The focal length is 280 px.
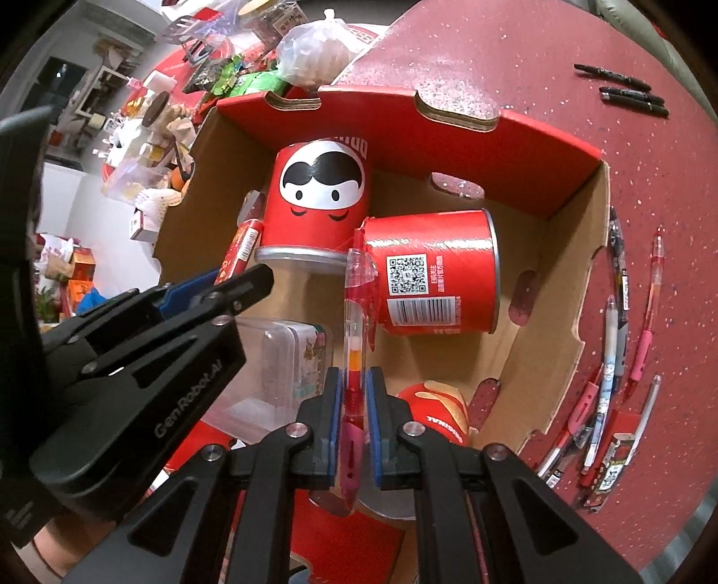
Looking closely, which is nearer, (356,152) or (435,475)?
(435,475)

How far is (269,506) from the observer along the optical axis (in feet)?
0.147

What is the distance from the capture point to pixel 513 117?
0.093 m

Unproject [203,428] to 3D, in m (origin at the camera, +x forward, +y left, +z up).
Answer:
(0.197, 0.135, -0.109)

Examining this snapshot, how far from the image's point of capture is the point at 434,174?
177mm

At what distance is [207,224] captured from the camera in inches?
8.02

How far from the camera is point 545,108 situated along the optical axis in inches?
5.67

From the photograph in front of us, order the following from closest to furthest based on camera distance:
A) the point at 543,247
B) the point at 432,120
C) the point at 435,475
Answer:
the point at 435,475
the point at 432,120
the point at 543,247

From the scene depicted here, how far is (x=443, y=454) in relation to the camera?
0.062m

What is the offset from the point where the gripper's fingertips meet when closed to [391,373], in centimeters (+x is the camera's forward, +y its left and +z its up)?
(5.8, -2.2, -1.1)

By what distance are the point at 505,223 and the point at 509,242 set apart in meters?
0.014

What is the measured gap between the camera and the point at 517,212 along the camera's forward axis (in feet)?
0.551

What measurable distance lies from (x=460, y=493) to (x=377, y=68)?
29.8 cm

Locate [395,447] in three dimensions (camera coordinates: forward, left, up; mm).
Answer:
(69, -11, -39)

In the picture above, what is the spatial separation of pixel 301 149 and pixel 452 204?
11.2 cm

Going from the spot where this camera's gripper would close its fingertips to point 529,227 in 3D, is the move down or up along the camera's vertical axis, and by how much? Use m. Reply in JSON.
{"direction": "up", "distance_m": 0.091}

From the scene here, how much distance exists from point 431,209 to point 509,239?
0.061 m

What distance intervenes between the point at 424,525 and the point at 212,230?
24.3 cm

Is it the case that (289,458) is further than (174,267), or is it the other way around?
(174,267)

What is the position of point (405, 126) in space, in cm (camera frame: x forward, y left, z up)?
(13.4, -2.8, 10.3)

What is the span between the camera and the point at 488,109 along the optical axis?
159 mm

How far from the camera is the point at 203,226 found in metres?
0.202

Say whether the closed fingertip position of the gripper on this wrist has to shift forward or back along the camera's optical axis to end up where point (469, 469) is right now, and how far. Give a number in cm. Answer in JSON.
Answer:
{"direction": "back", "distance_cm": 7.0}

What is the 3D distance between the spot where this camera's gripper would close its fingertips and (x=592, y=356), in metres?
0.162

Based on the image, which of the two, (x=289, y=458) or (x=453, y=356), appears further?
(x=453, y=356)

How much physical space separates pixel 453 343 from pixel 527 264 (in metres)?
0.077

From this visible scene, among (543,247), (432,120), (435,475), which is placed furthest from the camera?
(543,247)
